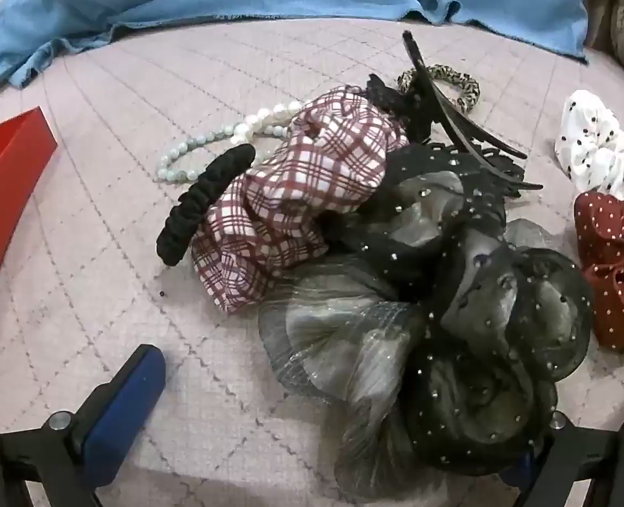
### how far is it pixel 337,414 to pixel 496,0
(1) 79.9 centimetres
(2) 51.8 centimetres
(2) 51.8 centimetres

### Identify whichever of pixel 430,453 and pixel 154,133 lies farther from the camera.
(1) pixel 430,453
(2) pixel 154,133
(2) pixel 154,133

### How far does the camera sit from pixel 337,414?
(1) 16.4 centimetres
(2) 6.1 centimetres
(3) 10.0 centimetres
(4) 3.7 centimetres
(3) 10.0 centimetres

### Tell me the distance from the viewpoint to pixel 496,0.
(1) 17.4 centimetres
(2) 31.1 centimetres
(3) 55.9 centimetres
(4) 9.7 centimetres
(2) 31.1 centimetres

